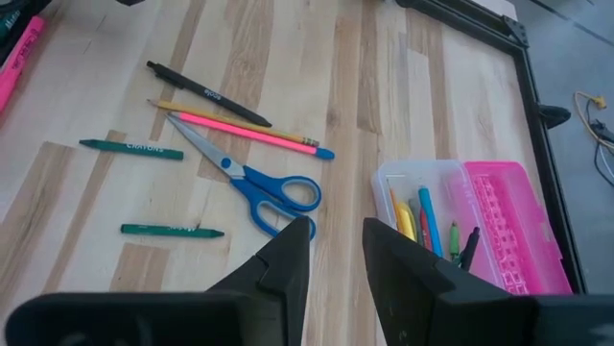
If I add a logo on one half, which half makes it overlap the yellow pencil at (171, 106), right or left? left
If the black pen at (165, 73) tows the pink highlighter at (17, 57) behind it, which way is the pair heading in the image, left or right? right
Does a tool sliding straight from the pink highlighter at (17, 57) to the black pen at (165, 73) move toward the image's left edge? no
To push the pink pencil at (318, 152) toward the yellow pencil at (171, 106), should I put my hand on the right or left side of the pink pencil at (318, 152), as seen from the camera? right
